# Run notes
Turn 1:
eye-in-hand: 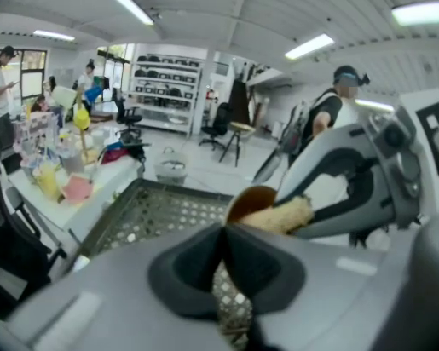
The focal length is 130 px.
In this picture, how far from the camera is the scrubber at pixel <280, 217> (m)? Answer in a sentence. The scrubber at pixel <280, 217> is at a depth of 0.09 metres.
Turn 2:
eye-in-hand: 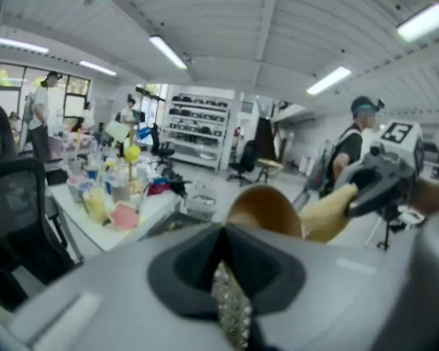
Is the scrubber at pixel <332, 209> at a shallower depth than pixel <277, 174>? yes
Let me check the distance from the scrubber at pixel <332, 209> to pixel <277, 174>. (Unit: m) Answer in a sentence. The vector from the scrubber at pixel <332, 209> to pixel <277, 174> has a length of 2.41 metres.
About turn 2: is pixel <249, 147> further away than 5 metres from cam no
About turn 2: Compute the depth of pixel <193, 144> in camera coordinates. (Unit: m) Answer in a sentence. Looking through the camera, pixel <193, 144> is about 3.79 metres away.
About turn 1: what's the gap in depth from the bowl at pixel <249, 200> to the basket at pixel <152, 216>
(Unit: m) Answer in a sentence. How much farther the basket at pixel <152, 216> is than the bowl at pixel <249, 200> from the camera: 0.34 metres.
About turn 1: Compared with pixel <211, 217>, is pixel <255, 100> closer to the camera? no
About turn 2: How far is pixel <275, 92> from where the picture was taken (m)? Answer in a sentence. Measured from the camera, pixel <275, 92> is 3.23 metres away.
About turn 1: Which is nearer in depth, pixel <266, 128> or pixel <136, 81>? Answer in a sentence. Pixel <266, 128> and pixel <136, 81> differ in depth, and the closer of them is pixel <136, 81>.
